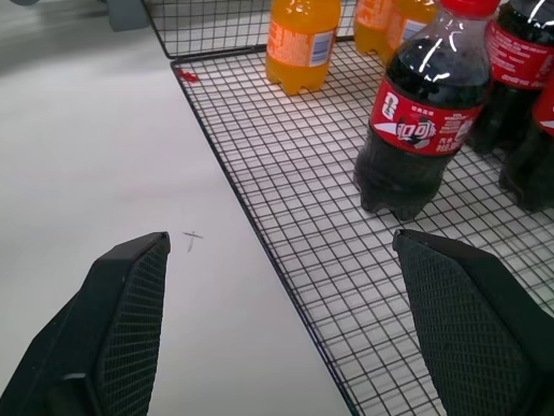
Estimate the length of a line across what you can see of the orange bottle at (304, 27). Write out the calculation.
Physical span: about 5.7 cm
Opposite edges: (270, 23), (335, 32)
Span in the image = sqrt((335 - 270)^2 + (32 - 23)^2) = 66 px
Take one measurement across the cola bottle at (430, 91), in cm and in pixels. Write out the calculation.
Physical span: about 5.9 cm
Opposite edges: (385, 74), (479, 110)
Span in the image = sqrt((479 - 385)^2 + (110 - 74)^2) = 101 px
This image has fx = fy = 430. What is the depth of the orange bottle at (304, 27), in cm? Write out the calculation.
Depth = focal length * physical span / span in the image = 430 * 5.7 / 66 = 37.1 cm
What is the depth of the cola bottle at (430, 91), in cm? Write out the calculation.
Depth = focal length * physical span / span in the image = 430 * 5.9 / 101 = 25.1 cm
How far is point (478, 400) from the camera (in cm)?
6.8
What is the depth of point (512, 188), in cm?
32.3
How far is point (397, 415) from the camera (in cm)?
21.4
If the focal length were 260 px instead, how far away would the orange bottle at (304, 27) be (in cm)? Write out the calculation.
Depth = focal length * physical span / span in the image = 260 * 5.7 / 66 = 22.5 cm
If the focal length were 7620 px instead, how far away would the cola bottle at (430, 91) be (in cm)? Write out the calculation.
Depth = focal length * physical span / span in the image = 7620 * 5.9 / 101 = 445.1 cm
